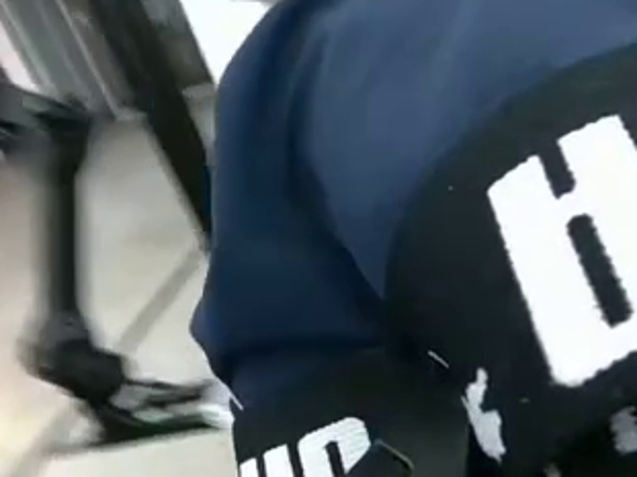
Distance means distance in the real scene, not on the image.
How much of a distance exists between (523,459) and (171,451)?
2.473m

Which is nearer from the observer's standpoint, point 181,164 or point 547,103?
point 547,103

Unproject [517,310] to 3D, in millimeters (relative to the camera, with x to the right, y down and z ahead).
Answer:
(22, 8, 72)

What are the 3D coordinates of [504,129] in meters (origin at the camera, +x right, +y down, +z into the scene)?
(0.024, -0.014, 0.083)

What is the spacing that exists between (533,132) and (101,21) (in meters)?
0.588

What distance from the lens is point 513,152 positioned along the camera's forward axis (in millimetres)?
81

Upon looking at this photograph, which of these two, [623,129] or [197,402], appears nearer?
[623,129]

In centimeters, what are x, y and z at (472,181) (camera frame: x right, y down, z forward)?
(2.0, -0.7, 8.4)

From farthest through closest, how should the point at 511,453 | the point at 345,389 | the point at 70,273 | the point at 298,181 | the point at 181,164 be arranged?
the point at 70,273 → the point at 181,164 → the point at 298,181 → the point at 345,389 → the point at 511,453

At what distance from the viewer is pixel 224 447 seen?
2.265 metres

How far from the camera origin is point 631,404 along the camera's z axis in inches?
2.29

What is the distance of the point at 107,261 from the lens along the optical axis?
4.165m

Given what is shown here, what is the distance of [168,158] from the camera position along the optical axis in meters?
0.647

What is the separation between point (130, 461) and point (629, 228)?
256.0cm

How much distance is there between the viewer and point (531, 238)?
7.4 centimetres

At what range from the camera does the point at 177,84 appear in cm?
62.8

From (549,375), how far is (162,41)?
1.974 ft

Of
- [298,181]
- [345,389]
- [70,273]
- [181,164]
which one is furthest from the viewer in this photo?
[70,273]

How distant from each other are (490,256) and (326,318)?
4.4 centimetres

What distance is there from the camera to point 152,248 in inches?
161.23

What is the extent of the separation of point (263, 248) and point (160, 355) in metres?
2.961

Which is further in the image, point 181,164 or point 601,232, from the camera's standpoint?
point 181,164

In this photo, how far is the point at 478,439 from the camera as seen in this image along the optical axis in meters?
0.074
